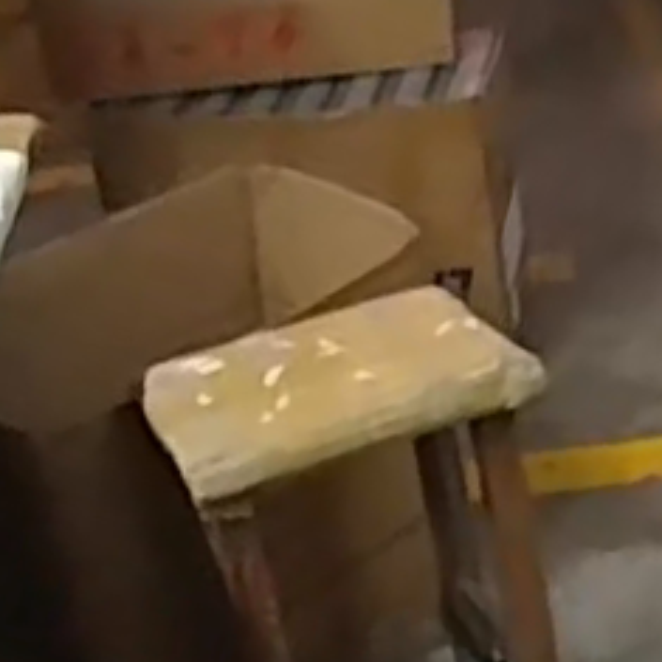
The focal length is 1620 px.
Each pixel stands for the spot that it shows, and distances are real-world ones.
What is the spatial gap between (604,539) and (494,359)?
83.3cm

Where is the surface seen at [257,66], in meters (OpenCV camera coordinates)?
(-0.107, -0.394, 2.469)

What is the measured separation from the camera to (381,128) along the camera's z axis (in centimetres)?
229.4

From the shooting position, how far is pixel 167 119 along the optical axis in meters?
2.439

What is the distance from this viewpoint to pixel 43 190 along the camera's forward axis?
99.44 inches

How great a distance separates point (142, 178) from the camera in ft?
8.126

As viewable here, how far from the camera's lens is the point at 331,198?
214.6 cm

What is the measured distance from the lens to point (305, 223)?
7.035 feet

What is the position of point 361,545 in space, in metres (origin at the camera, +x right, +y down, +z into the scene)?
(0.036, 0.248, 1.868)

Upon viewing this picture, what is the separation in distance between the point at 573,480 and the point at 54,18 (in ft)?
3.294

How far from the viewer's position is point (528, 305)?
273.2 cm

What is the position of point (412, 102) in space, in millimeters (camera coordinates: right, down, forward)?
(115, -317, 2275)

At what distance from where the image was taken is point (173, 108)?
96.48 inches

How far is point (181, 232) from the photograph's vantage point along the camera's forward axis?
6.878ft

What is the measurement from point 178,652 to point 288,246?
78.8cm
